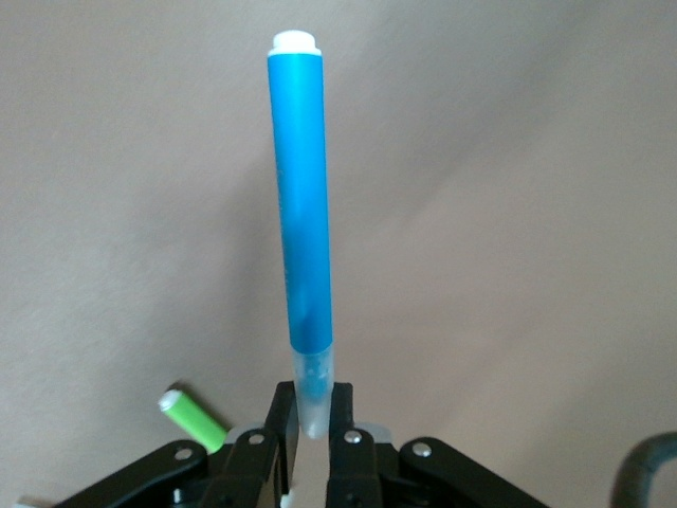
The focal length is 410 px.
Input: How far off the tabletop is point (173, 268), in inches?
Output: 0.0 inches.
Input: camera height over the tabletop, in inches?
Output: 9.9 inches.
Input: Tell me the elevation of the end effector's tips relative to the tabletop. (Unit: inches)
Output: 4.5 inches.
